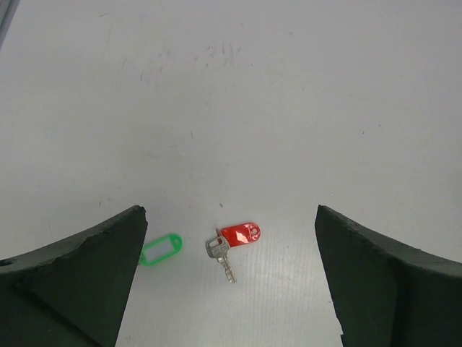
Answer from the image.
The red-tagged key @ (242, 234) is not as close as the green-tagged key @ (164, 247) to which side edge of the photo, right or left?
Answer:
left
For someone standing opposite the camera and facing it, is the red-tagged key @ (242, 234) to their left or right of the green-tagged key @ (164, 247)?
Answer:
left
